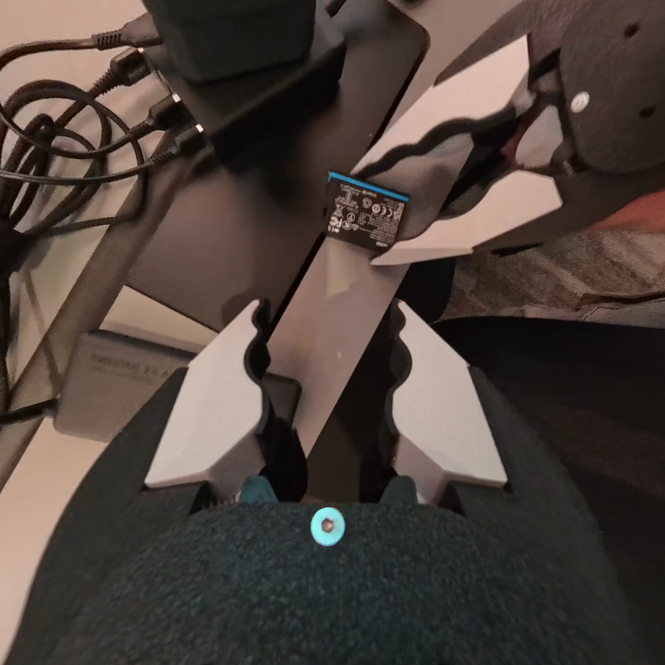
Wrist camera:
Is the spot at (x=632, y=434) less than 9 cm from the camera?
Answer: No.
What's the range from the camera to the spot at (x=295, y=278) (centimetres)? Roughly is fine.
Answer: 19 cm.
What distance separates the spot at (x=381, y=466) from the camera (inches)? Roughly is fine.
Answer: 9 in.
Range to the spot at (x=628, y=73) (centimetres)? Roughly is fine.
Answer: 11 cm.
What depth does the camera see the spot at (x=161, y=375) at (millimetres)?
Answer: 161 mm.
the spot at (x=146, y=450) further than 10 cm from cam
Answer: No.
